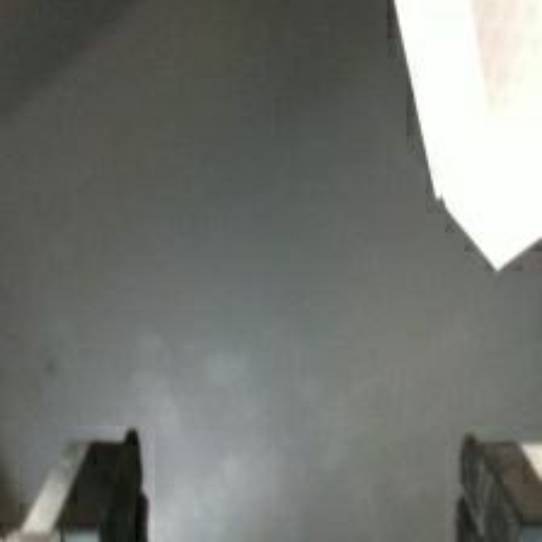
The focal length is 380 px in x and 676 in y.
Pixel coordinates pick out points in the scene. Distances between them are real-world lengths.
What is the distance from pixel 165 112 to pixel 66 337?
0.067 m

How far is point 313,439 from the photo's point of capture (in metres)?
0.163

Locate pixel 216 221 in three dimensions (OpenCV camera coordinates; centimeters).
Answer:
(-2.2, -1.0, 14.4)

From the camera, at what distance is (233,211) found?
0.471 feet

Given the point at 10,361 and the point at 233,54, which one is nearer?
the point at 233,54

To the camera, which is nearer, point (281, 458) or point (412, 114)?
point (412, 114)

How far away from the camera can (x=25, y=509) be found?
0.171m

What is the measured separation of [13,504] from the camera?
17.1cm

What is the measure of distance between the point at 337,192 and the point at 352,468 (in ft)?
0.228

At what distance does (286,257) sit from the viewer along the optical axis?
0.147 m

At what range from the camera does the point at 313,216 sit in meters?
0.144

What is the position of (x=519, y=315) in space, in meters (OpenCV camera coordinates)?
(0.096, 0.011, 0.150)

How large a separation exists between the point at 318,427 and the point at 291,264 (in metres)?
0.043

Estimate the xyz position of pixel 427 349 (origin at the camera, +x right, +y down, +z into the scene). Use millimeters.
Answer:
(61, 19, 154)

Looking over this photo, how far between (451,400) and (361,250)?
0.177 feet

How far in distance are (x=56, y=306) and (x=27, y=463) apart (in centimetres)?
4.7

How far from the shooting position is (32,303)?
152 mm

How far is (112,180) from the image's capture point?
0.465 feet

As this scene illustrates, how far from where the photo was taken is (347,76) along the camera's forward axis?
0.438 feet

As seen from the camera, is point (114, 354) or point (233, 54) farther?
point (114, 354)

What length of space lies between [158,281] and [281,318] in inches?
1.93
